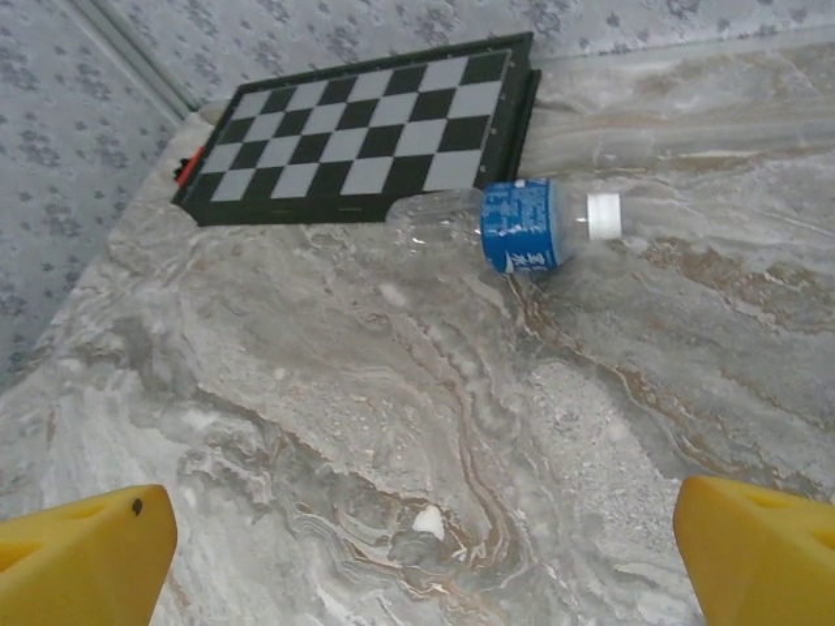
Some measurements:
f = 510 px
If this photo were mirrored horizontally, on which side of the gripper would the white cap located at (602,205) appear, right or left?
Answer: left
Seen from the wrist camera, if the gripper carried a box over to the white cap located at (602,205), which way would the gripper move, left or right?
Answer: right
